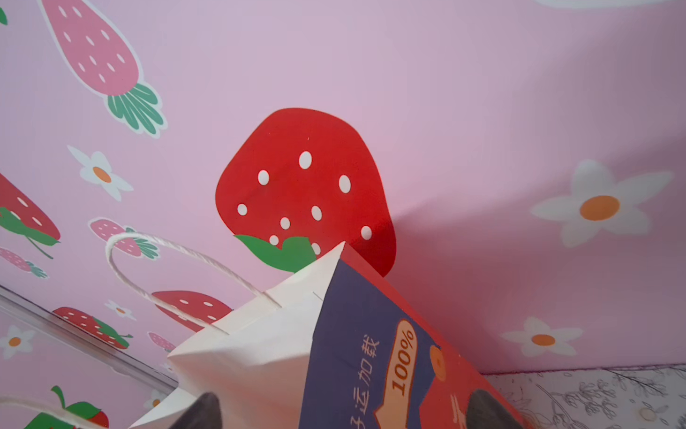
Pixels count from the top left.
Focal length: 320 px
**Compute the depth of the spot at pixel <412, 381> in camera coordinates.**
0.170 metres

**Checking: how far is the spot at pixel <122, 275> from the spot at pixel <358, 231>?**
0.401 metres

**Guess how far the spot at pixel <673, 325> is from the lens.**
0.229 metres

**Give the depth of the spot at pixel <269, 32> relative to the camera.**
0.178 metres

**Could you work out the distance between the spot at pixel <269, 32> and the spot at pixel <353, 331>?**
0.155 metres

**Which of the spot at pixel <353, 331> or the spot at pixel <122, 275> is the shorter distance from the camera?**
the spot at pixel <353, 331>

